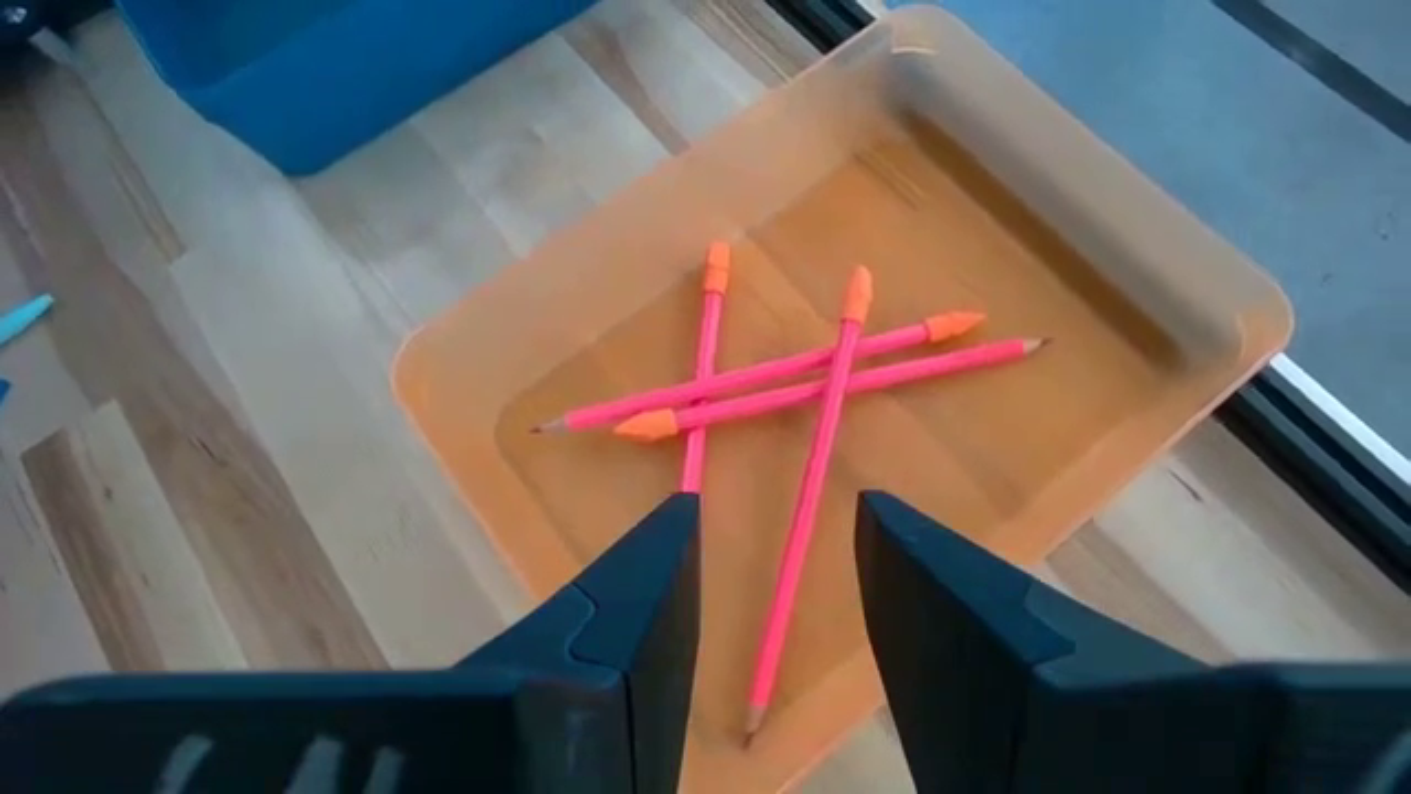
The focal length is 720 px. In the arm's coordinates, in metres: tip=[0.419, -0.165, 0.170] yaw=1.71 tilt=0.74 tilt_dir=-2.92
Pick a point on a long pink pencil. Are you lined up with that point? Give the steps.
Long pink pencil: at (860, 287)
Going straight down, the gripper lands at: (781, 617)
Error right in the image ~ 0.035 m
Error up in the image ~ 0.130 m
Image right, in the arm's axes = (cos(yaw), sin(yaw)) = (cos(1.71), sin(1.71)) = (-0.139, 0.990)
Image up, in the arm's axes = (-sin(yaw), cos(yaw)) = (-0.990, -0.139)
Move = error right * image right + error up * image up = 0.035 * (-0.139, 0.990) + 0.130 * (-0.990, -0.139) = (-0.134, 0.017) m
New position = tip + move = (0.419, -0.165) + (-0.134, 0.017) = (0.285, -0.148) m
Length of the move = sqrt((-0.134)**2 + 0.017**2) = 0.135 m
Lined up (within 0.02 m)? 0.135 >= 0.02, so no
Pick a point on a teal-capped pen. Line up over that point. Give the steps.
Teal-capped pen: at (16, 320)
Going straight down, the gripper lands at: (781, 617)
Error right in the image ~ -0.348 m
Error up in the image ~ 0.128 m
Image right, in the arm's axes = (cos(yaw), sin(yaw)) = (cos(1.71), sin(1.71)) = (-0.139, 0.990)
Image up, in the arm's axes = (-sin(yaw), cos(yaw)) = (-0.990, -0.139)
Move = error right * image right + error up * image up = -0.348 * (-0.139, 0.990) + 0.128 * (-0.990, -0.139) = (-0.078, -0.362) m
New position = tip + move = (0.419, -0.165) + (-0.078, -0.362) = (0.341, -0.527) m
Length of the move = sqrt((-0.078)**2 + (-0.362)**2) = 0.370 m
Lined up to begin with (within 0.02 m)? 0.370 >= 0.02, so no
